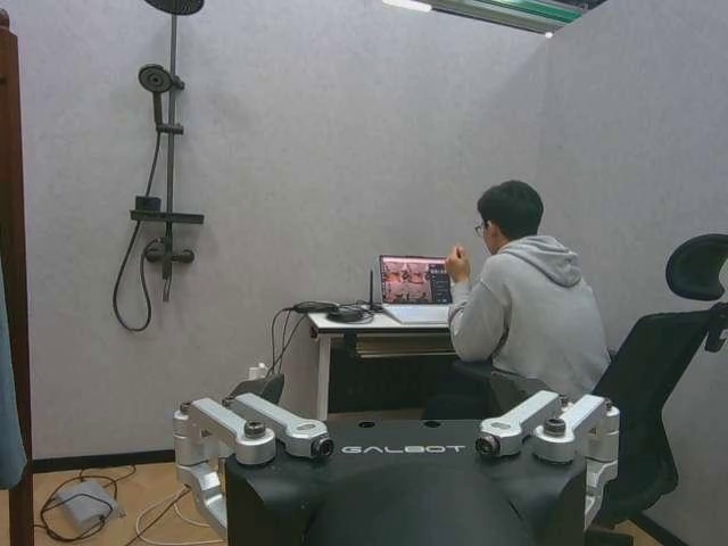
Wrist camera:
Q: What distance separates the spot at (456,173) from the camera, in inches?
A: Maybe 77.3 inches.
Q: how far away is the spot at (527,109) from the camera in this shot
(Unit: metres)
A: 2.024 metres from the camera.
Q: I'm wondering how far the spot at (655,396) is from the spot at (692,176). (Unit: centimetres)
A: Straight line: 80.5 centimetres.
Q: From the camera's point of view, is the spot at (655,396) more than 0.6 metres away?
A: Yes.
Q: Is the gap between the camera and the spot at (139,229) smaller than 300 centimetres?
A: Yes.
